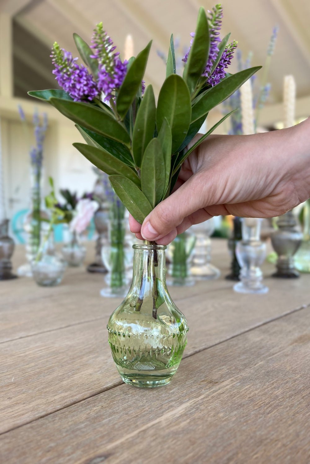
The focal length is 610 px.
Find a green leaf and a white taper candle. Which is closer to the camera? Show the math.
Green leaf: at (198, 52), depth ≈ 45.8 cm
White taper candle: at (247, 109), depth ≈ 95.0 cm
Comparison: 45.8 < 95.0
Closer to the camera: green leaf
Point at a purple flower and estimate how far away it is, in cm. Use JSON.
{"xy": [108, 63], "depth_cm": 43.2}
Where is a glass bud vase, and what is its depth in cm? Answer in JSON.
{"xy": [147, 324], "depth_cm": 49.2}
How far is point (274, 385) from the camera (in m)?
0.513
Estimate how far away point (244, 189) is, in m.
0.535
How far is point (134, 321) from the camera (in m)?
0.495
